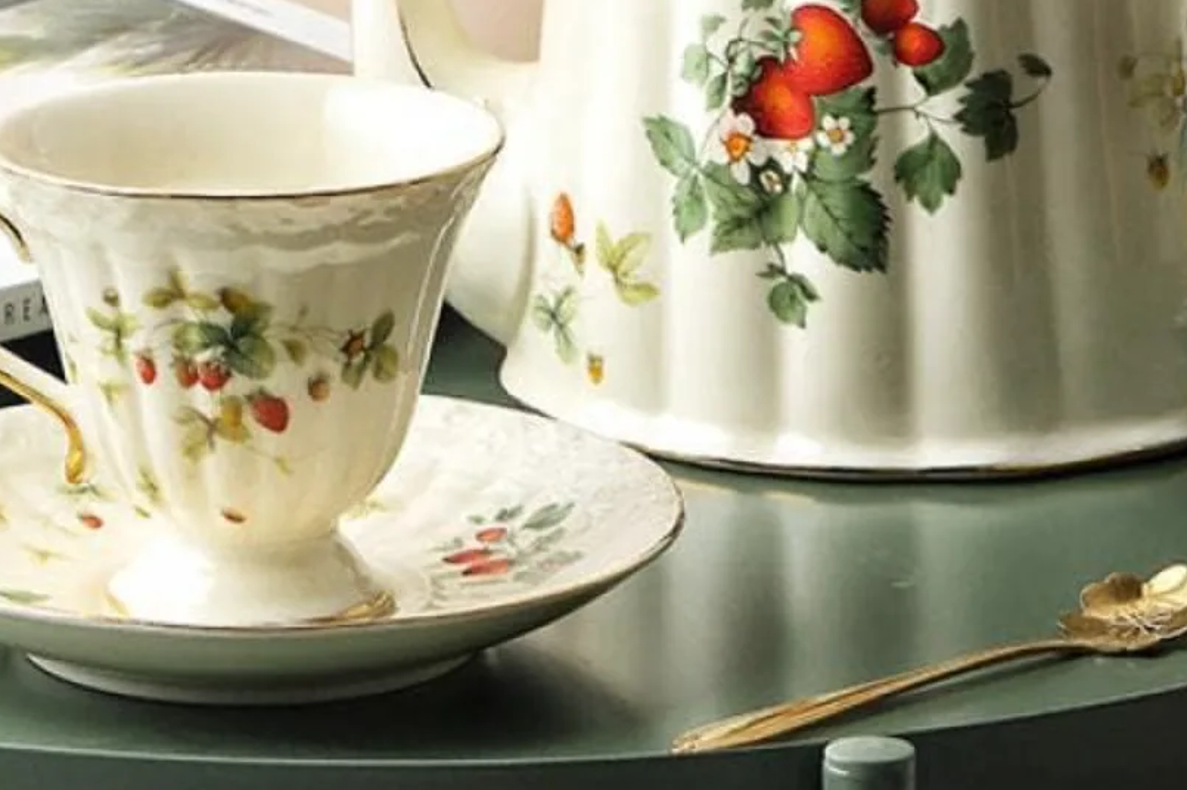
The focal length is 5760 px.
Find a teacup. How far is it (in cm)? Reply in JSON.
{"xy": [223, 311], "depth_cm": 96.8}
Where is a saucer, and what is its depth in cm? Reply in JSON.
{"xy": [419, 531], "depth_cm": 103.4}
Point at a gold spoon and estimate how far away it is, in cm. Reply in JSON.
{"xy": [1083, 628], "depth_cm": 99.9}
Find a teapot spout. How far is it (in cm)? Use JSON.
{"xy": [426, 2], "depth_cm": 114.8}
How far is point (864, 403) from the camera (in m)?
1.078
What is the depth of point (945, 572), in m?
1.038
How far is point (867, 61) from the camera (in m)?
1.068
